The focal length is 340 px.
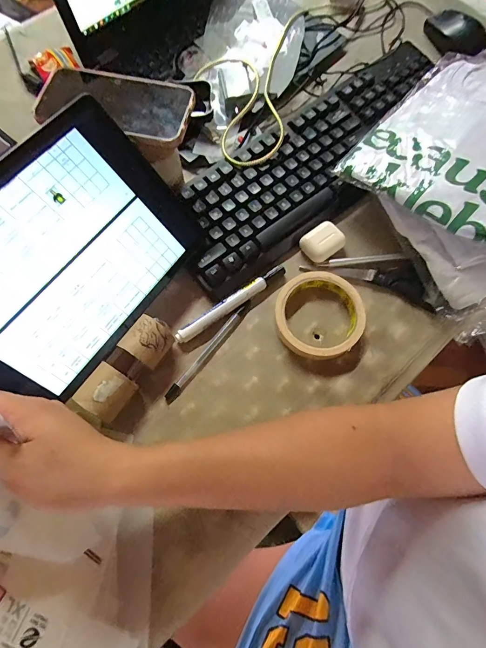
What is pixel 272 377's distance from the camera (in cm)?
36.2

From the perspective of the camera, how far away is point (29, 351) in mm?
291

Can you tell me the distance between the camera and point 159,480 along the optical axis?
0.806 feet

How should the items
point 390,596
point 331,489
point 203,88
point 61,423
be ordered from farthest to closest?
point 203,88 → point 390,596 → point 331,489 → point 61,423

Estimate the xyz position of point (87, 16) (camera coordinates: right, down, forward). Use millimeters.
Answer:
(-199, -394, 440)

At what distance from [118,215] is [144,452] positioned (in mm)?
212

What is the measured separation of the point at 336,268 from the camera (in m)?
0.397

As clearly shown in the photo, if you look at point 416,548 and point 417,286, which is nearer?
point 416,548

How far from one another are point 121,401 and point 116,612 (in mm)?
171

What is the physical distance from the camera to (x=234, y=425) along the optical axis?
34.4cm

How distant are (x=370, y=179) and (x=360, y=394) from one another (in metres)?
0.230

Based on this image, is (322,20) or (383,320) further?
(322,20)

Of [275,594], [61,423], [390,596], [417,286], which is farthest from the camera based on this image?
[275,594]

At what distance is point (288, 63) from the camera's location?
479 millimetres

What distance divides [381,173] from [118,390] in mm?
346

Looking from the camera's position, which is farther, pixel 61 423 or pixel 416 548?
pixel 416 548

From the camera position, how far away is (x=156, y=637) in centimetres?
28.5

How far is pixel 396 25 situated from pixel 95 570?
0.783 metres

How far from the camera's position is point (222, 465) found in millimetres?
261

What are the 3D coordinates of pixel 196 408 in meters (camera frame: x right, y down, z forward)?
(-0.047, 0.085, 0.348)

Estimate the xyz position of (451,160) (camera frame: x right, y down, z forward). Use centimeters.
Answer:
(21.4, -16.8, 35.3)

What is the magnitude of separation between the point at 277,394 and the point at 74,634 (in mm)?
260

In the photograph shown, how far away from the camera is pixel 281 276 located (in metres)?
0.397
